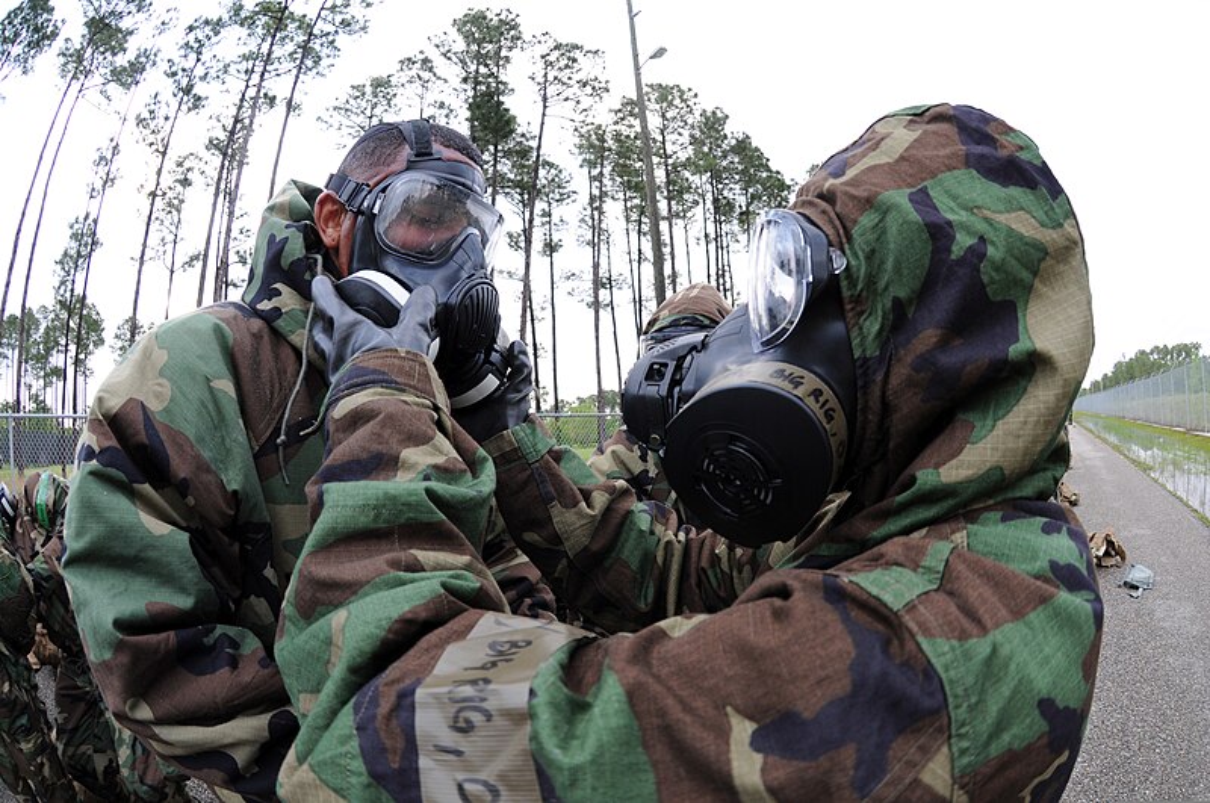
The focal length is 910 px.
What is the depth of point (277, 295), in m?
1.05
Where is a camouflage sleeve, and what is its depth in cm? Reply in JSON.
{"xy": [613, 536], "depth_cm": 99.3}
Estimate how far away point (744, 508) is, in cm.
66.5
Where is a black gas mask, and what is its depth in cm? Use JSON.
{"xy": [755, 395], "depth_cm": 61.4}
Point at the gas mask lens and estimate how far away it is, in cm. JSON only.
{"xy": [785, 274], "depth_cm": 63.1}
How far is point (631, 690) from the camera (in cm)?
50.6
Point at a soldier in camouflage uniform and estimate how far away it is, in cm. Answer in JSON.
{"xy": [622, 442], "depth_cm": 244.9}
